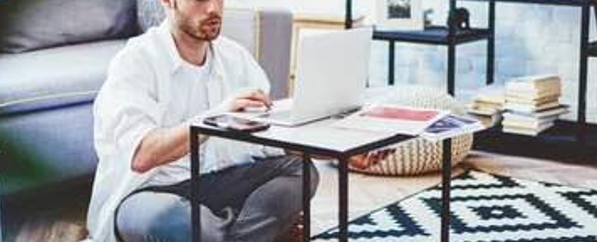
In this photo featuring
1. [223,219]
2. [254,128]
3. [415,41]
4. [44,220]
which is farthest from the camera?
[415,41]

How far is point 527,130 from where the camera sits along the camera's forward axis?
3982mm

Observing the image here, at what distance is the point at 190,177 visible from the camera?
2557mm

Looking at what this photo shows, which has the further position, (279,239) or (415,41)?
(415,41)

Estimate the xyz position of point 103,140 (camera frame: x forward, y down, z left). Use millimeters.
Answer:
(2485, 45, 456)

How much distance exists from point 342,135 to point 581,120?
1.93m

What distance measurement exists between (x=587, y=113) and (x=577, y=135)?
0.50 metres

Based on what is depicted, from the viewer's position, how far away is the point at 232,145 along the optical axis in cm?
278

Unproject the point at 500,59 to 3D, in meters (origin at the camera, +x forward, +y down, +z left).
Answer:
(4.52, -0.26, -0.84)

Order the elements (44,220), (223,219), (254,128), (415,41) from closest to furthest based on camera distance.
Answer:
(254,128)
(223,219)
(44,220)
(415,41)

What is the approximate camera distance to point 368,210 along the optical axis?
3285mm

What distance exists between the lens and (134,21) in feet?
13.0

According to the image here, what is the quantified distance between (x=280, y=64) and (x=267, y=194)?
1.12m

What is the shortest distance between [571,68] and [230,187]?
208cm

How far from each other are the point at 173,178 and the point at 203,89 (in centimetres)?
24

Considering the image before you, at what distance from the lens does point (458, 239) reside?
2.97 metres

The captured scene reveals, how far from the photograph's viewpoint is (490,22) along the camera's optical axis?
4.43 m

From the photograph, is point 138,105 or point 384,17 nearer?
point 138,105

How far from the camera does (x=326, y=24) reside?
4.57m

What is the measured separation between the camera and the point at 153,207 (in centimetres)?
258

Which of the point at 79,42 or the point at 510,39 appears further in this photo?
the point at 510,39

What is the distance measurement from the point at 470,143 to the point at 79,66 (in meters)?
1.44

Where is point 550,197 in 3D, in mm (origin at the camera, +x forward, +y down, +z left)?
(3421, 241, -794)
